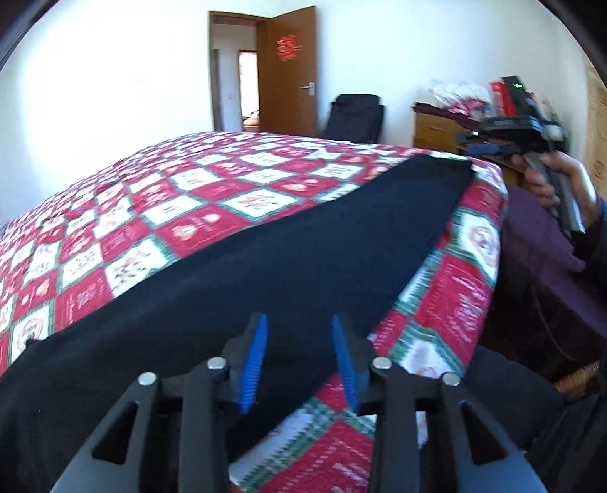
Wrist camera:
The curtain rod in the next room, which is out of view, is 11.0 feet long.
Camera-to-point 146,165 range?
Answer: Around 64.4 cm
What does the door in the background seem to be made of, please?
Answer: The door seems to be made of brown wood.
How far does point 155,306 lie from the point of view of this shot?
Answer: Around 14.7 cm
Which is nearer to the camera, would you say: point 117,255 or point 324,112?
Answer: Point 117,255
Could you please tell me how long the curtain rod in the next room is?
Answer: 11.0 feet
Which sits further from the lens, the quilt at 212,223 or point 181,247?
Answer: The quilt at 212,223
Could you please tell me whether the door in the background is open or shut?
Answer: It is open.
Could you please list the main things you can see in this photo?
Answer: I can see a patterned cloth with a black cloth on it, a gripper's jaws, a hand holding a dark device, a door, a black chair and a wooden cabinet with items on top.
